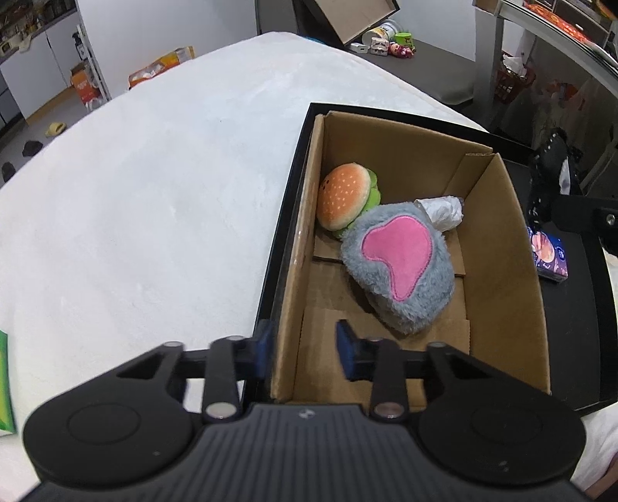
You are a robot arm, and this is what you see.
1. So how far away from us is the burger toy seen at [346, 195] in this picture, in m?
Roughly 0.22 m.
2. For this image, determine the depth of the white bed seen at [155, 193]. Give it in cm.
Roughly 30 cm.
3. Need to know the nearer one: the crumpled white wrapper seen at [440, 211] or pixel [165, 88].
The crumpled white wrapper seen at [440, 211].
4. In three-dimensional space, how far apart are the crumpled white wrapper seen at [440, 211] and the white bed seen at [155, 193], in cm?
Roughly 30 cm.
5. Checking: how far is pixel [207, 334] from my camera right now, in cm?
Roughly 22 cm.
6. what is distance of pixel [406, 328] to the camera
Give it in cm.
Roughly 18 cm.
